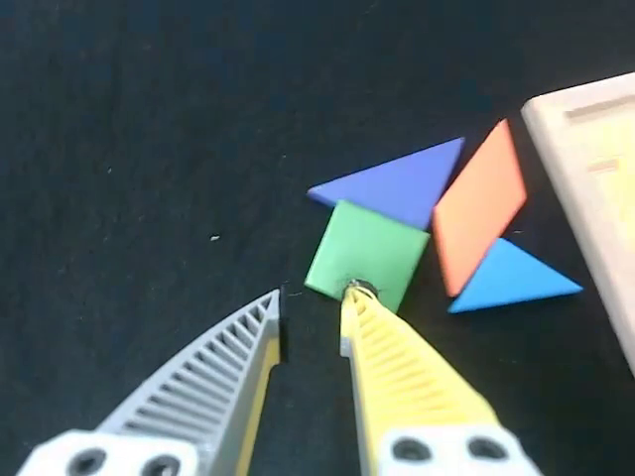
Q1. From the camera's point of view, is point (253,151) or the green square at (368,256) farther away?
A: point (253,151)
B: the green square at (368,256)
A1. A

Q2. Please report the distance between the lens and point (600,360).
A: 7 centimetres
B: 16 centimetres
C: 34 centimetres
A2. B

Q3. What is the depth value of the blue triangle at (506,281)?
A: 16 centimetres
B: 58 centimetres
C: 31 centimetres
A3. A

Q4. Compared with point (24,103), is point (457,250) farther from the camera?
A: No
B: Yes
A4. A

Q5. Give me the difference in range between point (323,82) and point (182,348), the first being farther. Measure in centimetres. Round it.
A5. 3 centimetres

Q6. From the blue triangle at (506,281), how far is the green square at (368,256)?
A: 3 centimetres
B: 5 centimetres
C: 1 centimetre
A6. B

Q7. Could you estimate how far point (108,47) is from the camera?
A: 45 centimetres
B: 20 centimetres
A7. B

